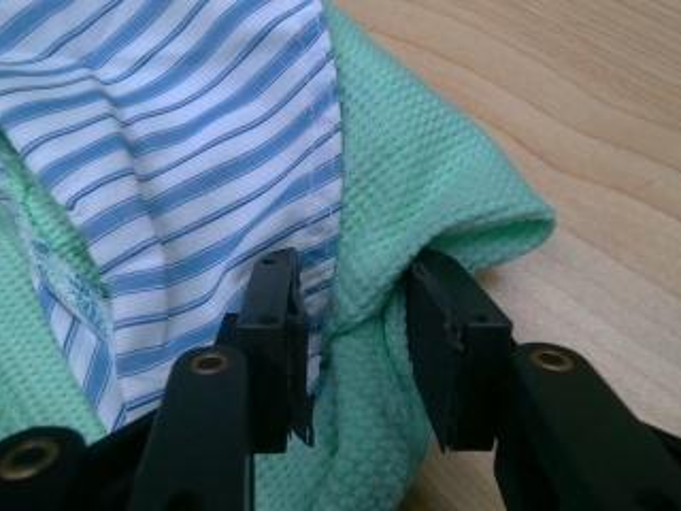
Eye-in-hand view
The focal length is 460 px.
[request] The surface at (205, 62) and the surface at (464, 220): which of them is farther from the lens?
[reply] The surface at (205, 62) is the farther one.
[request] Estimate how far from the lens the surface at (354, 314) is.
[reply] Roughly 9.1 cm.
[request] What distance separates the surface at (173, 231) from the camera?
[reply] The surface at (173, 231) sits about 9.6 cm away.
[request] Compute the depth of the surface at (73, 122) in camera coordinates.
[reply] 9.6 cm or so.
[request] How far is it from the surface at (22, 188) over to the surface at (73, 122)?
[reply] I'd say 1.8 cm.
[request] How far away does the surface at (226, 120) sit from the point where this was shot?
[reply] About 10.7 cm.
